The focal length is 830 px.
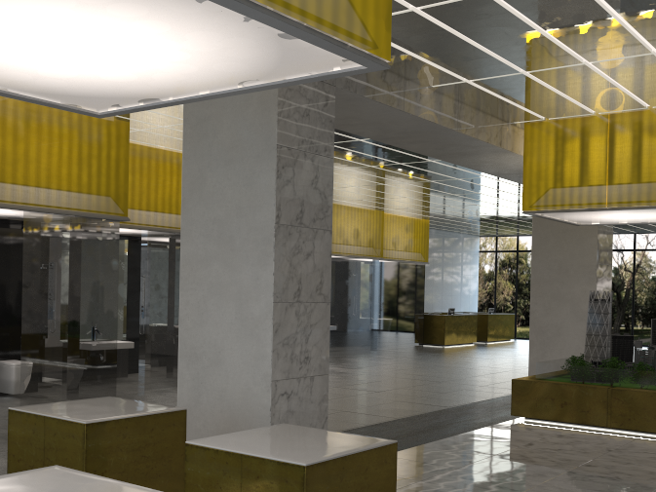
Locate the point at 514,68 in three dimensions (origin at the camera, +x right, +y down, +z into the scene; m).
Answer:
(2.70, -2.61, 13.19)

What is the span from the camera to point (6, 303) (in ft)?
57.8

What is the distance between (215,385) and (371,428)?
210 inches

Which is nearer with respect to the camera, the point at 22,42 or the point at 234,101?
the point at 22,42

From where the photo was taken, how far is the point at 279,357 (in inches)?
420

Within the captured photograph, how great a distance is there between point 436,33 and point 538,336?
43.6 feet

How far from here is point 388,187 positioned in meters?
27.7

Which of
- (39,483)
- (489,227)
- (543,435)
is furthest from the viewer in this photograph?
(489,227)

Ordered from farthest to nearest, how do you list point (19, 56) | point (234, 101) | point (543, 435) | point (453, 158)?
point (453, 158)
point (543, 435)
point (234, 101)
point (19, 56)

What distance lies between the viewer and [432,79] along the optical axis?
13751 millimetres

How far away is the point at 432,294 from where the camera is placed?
150 feet

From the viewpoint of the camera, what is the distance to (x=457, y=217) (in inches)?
1521

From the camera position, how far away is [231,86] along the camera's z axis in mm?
6711

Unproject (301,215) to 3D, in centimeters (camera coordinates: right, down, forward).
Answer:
(-36, -40, 1114)

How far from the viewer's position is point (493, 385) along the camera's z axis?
24.0 meters

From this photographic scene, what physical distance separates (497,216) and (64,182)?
25.6m

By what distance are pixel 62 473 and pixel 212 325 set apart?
212 inches

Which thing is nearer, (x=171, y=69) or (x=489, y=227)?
(x=171, y=69)

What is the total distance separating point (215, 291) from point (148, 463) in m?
2.99

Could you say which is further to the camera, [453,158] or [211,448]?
[453,158]

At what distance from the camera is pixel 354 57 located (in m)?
5.88

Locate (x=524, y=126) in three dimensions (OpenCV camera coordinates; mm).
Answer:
(3759, -2311, 17290)

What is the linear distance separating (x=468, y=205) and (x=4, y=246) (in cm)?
1984
